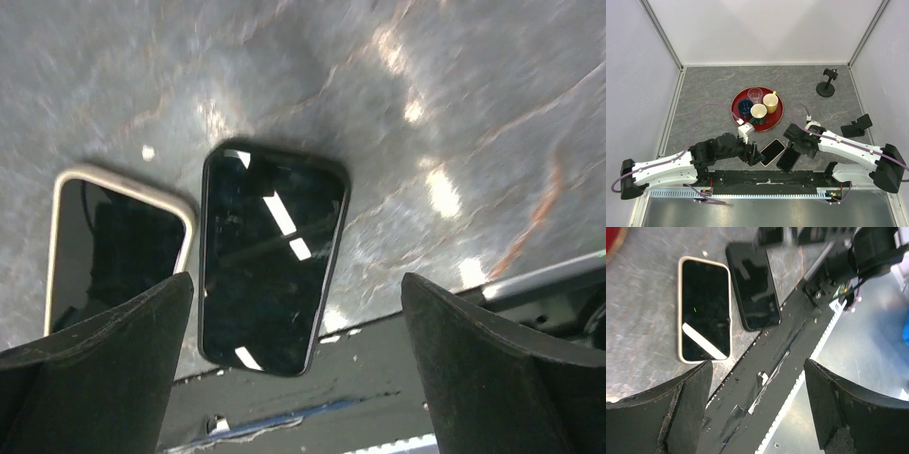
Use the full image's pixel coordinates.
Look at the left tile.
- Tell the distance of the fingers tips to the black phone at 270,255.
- 60 mm
